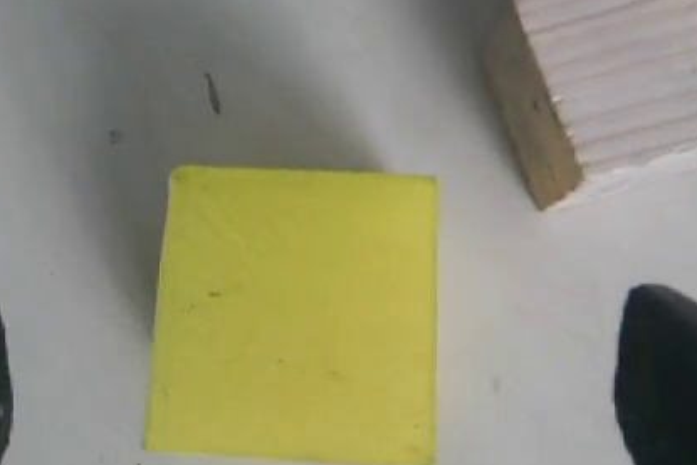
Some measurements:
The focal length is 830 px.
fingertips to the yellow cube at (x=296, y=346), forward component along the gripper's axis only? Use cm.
5

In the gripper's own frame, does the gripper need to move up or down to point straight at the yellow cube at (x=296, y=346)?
down

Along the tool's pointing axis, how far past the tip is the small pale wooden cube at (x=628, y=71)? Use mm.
86

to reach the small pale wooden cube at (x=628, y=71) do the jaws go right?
yes

